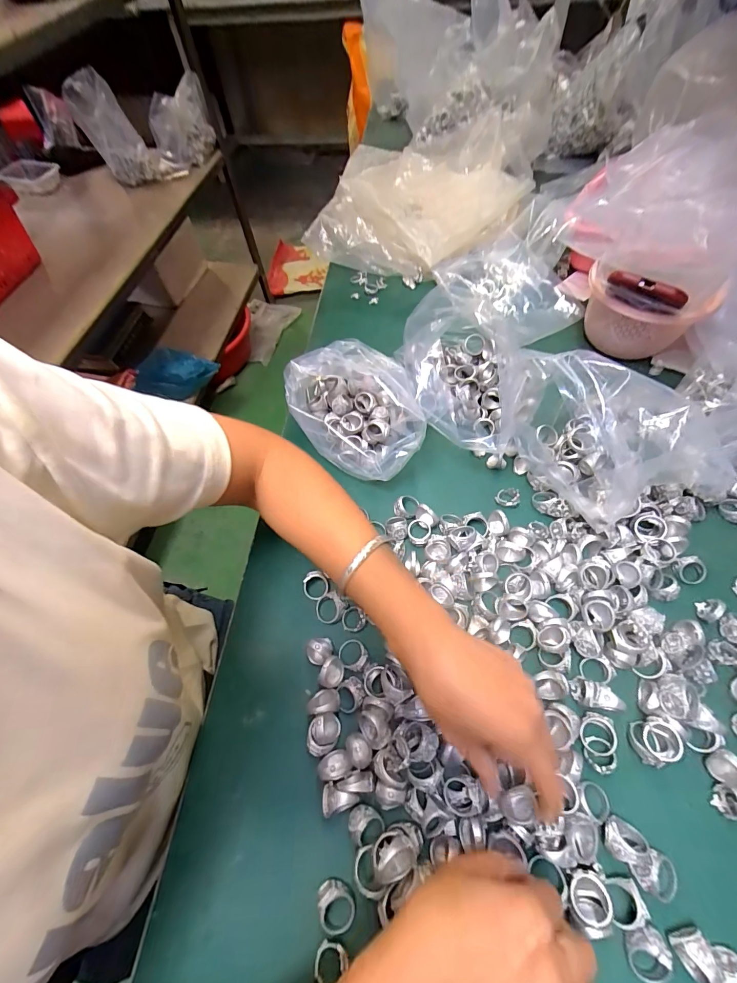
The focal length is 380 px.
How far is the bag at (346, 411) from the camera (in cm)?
43.3
